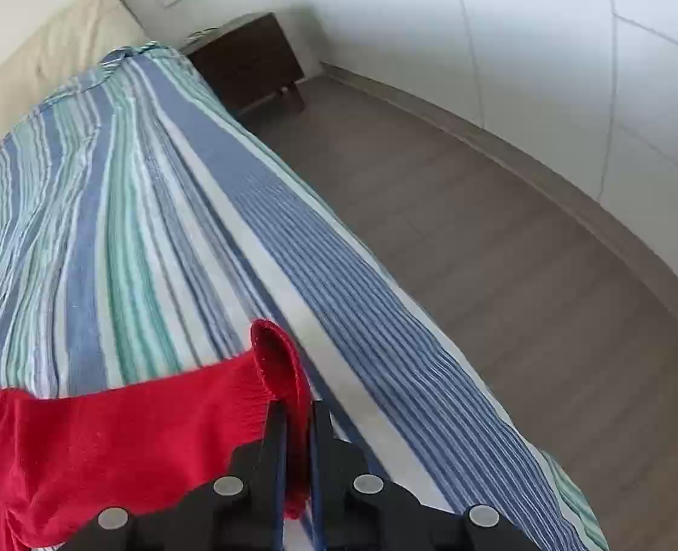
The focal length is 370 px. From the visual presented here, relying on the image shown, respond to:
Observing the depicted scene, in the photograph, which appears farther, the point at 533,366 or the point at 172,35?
the point at 172,35

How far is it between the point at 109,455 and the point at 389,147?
1.107 meters

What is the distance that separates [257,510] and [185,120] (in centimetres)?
59.6

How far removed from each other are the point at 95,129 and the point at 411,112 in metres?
1.028

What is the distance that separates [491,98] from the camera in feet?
2.747

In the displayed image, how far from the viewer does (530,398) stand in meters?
0.561

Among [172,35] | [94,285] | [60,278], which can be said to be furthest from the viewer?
[172,35]

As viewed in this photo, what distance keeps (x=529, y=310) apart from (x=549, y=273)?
10.6 cm

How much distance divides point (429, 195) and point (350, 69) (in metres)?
0.889

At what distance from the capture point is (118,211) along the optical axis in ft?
1.306

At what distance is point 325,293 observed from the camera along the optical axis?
229 mm

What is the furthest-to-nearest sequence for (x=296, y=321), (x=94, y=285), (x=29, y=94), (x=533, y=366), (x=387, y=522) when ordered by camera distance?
1. (x=29, y=94)
2. (x=533, y=366)
3. (x=94, y=285)
4. (x=296, y=321)
5. (x=387, y=522)

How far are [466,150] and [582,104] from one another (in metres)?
0.454

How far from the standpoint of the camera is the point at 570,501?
0.432 ft

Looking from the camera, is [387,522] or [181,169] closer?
[387,522]

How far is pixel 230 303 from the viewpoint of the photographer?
24.5 centimetres

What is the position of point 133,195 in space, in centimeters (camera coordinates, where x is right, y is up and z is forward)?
(-24.8, 10.5, 40.4)

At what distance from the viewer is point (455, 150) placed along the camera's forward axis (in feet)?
3.344

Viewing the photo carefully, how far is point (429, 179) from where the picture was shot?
0.968 metres

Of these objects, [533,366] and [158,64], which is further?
[158,64]

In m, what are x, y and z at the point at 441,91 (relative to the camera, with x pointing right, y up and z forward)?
(0.326, 0.570, 1.021)

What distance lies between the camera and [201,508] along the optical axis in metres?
0.061

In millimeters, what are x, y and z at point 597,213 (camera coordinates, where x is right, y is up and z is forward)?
(592, 157, 692)
